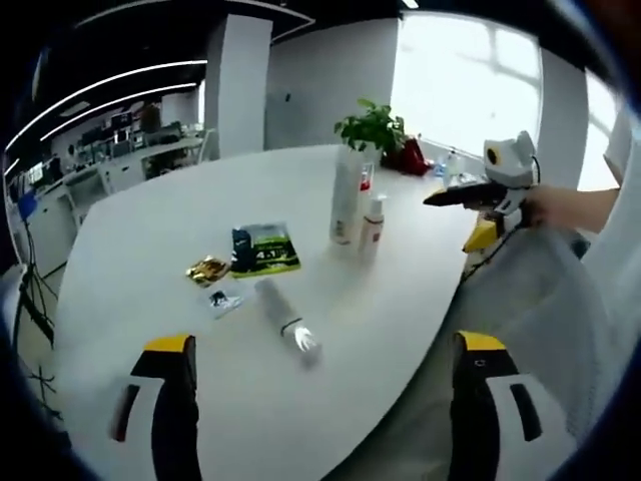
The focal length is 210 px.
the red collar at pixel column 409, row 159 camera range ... 1006 mm
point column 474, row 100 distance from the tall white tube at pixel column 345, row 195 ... 2407 mm
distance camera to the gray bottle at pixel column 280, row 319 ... 235 mm
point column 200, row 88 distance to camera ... 3348 mm
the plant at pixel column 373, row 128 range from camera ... 907 mm
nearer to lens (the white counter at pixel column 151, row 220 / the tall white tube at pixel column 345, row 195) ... The tall white tube
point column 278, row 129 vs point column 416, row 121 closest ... Point column 416, row 121
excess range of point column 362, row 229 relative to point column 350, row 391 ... 173 mm
